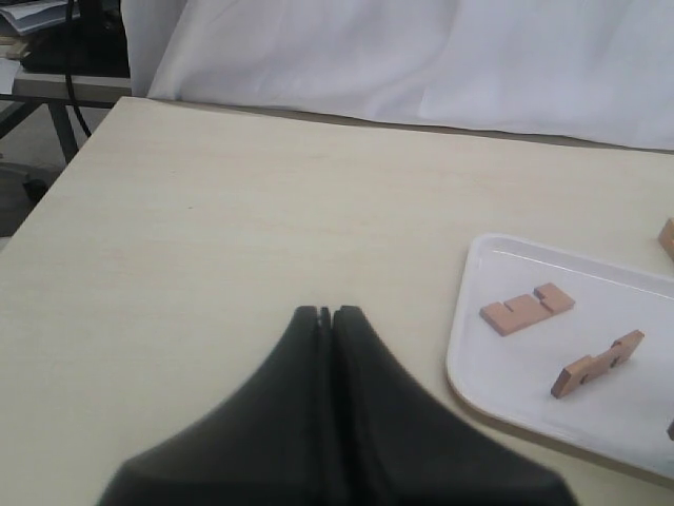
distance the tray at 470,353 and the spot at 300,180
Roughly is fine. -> I'd say 26 centimeters.
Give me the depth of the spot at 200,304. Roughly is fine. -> Its depth is about 38 centimeters.
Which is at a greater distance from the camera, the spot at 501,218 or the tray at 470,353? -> I'd go with the spot at 501,218.
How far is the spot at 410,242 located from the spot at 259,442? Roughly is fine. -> 40 centimeters
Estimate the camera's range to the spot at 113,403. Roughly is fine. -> Roughly 31 centimeters.
